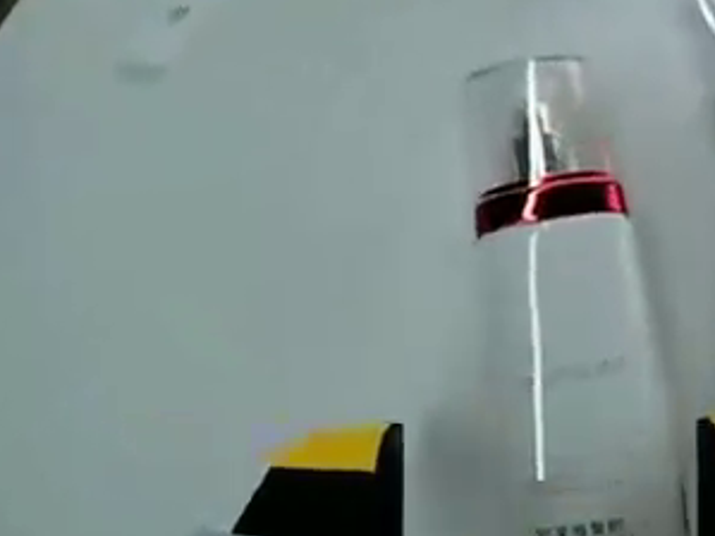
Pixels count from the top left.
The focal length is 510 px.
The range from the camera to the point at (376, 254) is 162 millimeters.
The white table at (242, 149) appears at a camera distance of 204 millimeters.
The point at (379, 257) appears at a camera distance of 162 millimeters.
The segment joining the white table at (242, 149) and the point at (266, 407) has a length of 102 millimeters.
